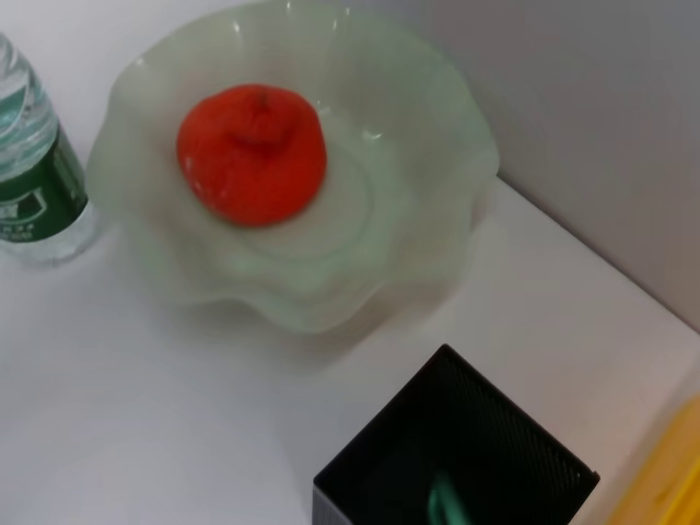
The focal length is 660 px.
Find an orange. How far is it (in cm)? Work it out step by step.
Position in the image: (252, 153)
Edges: (181, 168), (323, 142)
Apparent size = √((323 − 181)² + (168 − 142)²) = 144 px
True size ≈ 8.2 cm
Depth = focal length × true size / apparent size = 660 × 8.2 / 144 = 37.6 cm
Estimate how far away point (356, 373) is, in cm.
36.0
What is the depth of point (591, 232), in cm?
39.9
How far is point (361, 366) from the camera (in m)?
0.361
